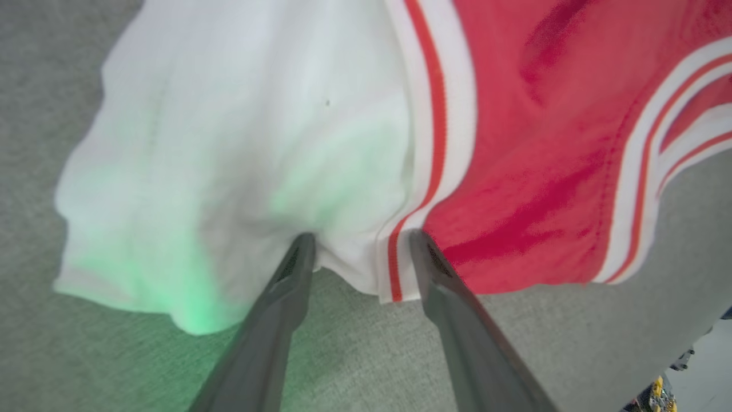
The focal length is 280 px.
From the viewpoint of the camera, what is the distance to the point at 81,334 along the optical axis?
0.087 m

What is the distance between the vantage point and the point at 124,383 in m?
0.090

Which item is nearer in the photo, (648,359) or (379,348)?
(379,348)

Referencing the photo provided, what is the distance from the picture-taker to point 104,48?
0.279 ft

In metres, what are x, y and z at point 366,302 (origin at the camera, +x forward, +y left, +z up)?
(0.105, -0.001, -0.039)

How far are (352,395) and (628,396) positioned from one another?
6.62 inches

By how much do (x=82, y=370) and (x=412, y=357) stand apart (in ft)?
0.373

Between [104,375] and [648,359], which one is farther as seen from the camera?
[648,359]

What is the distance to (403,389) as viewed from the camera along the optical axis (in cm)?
11.1

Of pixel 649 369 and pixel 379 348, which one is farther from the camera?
pixel 649 369

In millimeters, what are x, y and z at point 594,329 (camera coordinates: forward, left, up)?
(138, -116, -67)

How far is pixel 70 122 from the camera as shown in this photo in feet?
0.276

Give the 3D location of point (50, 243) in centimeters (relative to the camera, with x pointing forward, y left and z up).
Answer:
(8.5, 10.0, -1.5)

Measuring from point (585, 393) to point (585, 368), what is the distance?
1.7cm

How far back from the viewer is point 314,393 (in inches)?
4.08

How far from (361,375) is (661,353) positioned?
18.6 cm

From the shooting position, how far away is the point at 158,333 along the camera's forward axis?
92mm

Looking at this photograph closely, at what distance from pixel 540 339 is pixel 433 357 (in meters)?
0.057

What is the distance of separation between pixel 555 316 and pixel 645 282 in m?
0.062

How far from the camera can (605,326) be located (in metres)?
0.140

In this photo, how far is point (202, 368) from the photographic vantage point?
0.094m
